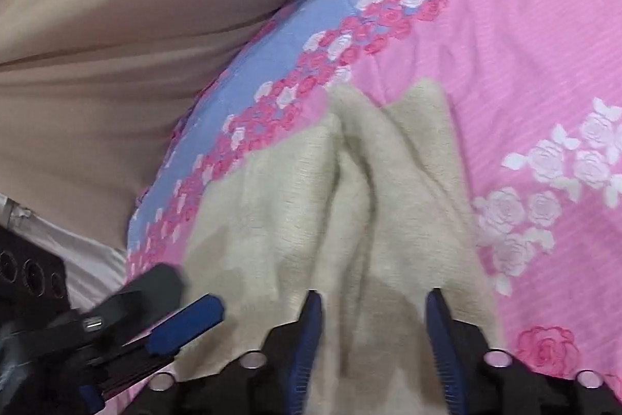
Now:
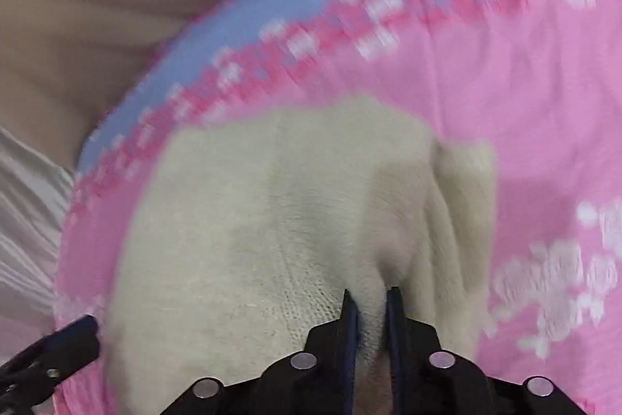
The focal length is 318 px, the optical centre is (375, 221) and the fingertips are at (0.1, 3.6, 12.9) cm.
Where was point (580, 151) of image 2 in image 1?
[502, 113]
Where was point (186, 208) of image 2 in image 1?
[221, 251]
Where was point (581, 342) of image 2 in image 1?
[539, 273]
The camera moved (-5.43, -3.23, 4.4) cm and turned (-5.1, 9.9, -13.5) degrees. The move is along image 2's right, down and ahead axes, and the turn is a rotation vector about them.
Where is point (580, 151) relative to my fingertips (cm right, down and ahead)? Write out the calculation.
In image 1: (502, 113)
Lens distortion: too large to triangulate
Estimated depth ≈ 16.2 cm
Right of the camera ≈ 12.6 cm
Down from the camera ≈ -4.3 cm
From the fingertips = (right, down, depth) − fingertips = (12.6, -4.3, 16.2) − (0.1, 3.6, 12.9) = (12.5, -7.9, 3.3) cm
Between the fingers? no
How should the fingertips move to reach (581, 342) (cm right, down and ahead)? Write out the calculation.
In image 1: (539, 273)
Lens distortion: too large to triangulate
Estimated depth ≈ 13.3 cm
Right of the camera ≈ 10.9 cm
Down from the camera ≈ 6.4 cm
From the fingertips = (right, down, depth) − fingertips = (10.9, 6.4, 13.3) − (0.1, 3.6, 12.9) = (10.8, 2.8, 0.4) cm
Between the fingers? no
